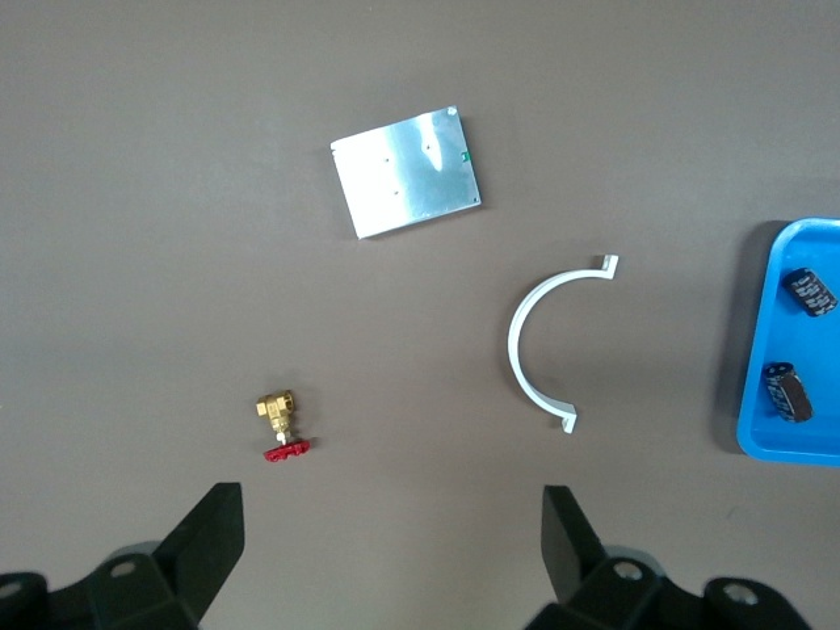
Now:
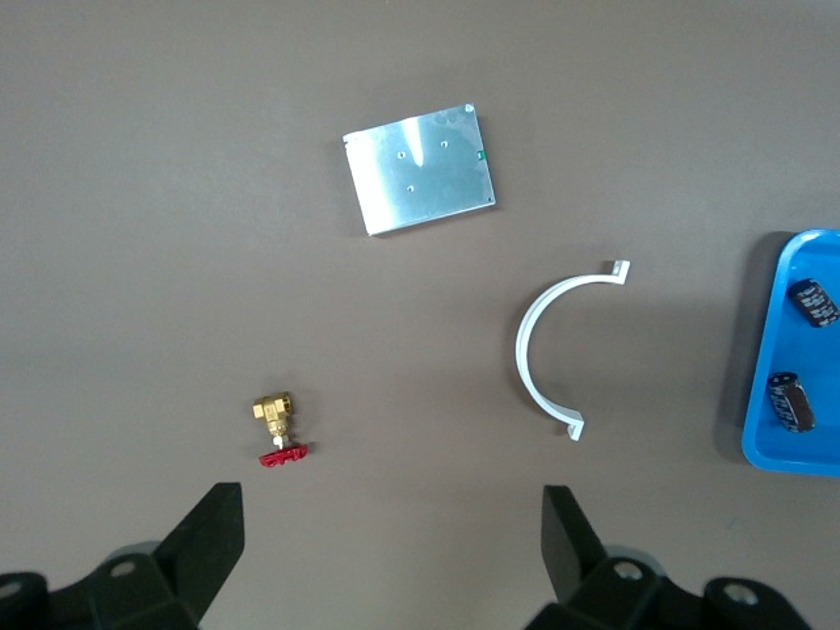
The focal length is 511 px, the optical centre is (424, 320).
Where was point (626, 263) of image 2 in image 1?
[615, 257]
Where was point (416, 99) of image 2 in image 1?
[403, 103]
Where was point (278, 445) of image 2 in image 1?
[282, 441]
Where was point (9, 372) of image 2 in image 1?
[32, 376]
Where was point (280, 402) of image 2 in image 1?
[281, 400]
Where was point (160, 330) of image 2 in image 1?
[167, 333]
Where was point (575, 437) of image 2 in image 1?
[568, 430]
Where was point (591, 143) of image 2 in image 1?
[577, 139]
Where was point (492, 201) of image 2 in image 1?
[478, 201]
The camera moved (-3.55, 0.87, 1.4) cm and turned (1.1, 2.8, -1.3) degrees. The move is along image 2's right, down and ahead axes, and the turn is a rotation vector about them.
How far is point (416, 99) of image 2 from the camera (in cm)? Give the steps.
Same point in image 1: (403, 103)
Lens distortion: small
Corrected for the turn = (403, 103) rotated by (-1.1, -2.8, 1.3) degrees = (383, 113)
Disparity in x = 383 − 416 = -33 px
Pixels from centre = 383 − 424 = -41 px
Depth = (focal length × move right − pixels from centre × move ahead) ÷ disparity = (511 × (-3.55) − (-41) × 1.4) ÷ (-33) = (-1814.05 − (-57.4)) ÷ (-33) = -1756.65 ÷ (-33) = 53.2 cm
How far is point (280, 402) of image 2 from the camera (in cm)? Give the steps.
Same point in image 1: (281, 400)
Lens distortion: small
Corrected for the turn = (281, 400) rotated by (-1.1, -2.8, 1.3) degrees = (251, 408)
Disparity in x = 251 − 280 = -29 px
Pixels from centre = 251 − 424 = -173 px
Depth = (focal length × move right − pixels from centre × move ahead) ÷ disparity = (511 × (-3.55) − (-173) × 1.4) ÷ (-29) = (-1814.05 − (-242.2)) ÷ (-29) = -1571.85 ÷ (-29) = 54.2 cm
